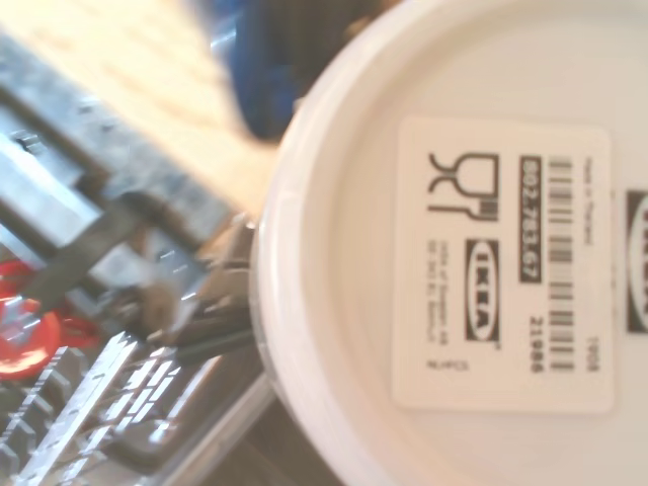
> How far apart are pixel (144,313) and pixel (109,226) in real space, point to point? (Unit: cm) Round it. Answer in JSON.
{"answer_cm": 5}
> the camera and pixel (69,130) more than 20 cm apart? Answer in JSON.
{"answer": true}
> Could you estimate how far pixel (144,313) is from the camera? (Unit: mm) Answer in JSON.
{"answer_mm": 358}
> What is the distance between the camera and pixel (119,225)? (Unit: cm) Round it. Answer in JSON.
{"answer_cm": 35}
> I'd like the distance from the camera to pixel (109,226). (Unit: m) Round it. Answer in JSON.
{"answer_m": 0.34}
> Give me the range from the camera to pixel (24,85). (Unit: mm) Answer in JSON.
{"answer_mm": 375}
